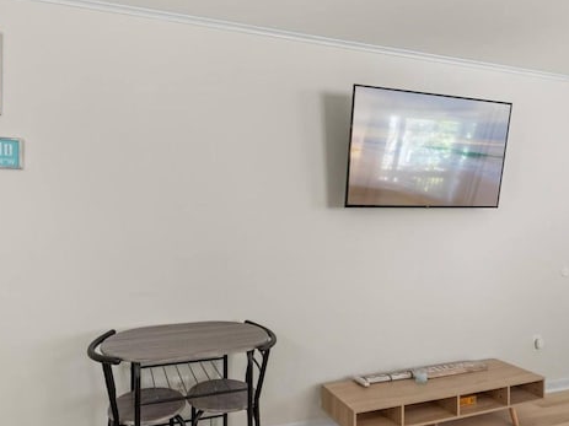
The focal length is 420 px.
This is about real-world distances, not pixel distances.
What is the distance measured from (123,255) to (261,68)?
134cm

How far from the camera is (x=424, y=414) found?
259cm

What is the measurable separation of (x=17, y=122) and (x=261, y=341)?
160 cm

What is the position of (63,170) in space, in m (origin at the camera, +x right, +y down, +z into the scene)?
(-1.14, -0.22, 2.08)

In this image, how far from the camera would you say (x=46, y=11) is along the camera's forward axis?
2.05 m

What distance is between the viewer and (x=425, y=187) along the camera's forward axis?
9.38 feet

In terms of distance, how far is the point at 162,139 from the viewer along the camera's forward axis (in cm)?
228

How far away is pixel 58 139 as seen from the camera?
6.80 feet

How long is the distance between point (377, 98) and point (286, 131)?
0.58 m

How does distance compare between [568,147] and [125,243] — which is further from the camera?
[568,147]

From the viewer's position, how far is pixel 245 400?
80.0 inches

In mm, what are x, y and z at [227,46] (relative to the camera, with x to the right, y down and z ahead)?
(-329, -961, 2429)

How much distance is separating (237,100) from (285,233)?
841 millimetres

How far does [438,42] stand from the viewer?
109 inches

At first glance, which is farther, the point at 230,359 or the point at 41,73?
the point at 230,359

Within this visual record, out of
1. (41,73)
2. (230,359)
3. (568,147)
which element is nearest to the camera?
(41,73)

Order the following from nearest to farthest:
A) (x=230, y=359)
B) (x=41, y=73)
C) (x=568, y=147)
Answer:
(x=41, y=73)
(x=230, y=359)
(x=568, y=147)

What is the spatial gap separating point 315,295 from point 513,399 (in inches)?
56.9

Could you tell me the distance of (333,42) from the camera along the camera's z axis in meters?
2.68

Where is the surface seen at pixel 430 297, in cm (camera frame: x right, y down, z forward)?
(100, 59, 302)

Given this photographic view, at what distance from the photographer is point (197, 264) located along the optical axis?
2360 mm

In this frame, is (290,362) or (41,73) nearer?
(41,73)

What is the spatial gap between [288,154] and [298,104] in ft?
1.02
